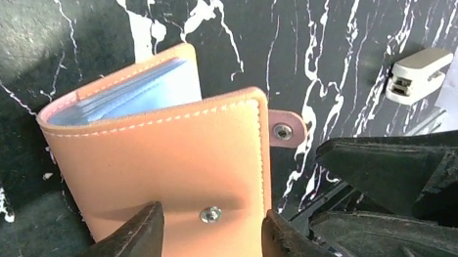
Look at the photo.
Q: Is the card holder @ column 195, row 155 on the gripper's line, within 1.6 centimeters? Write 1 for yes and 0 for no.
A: 0
